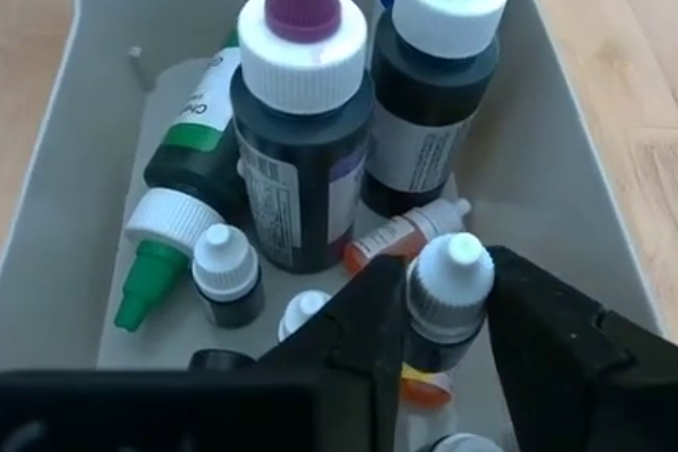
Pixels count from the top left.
Sorting by position in the frame with the lowest in the image listed first, which of the black-tipped bottle @ (436, 43) or the small white-capped bottle @ (226, 264) comes first? Return JSON. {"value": "the small white-capped bottle"}
To pass between the small white-capped bottle @ (226, 264) and the black-tipped bottle @ (436, 43) without going around either, which side of the small white-capped bottle @ (226, 264) should the fingers skim past, right or left? Return JSON. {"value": "right"}
Would the small white-capped bottle @ (226, 264) have to shift right in the image to move horizontally toward the black-tipped bottle @ (436, 43)? Return JSON. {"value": "yes"}
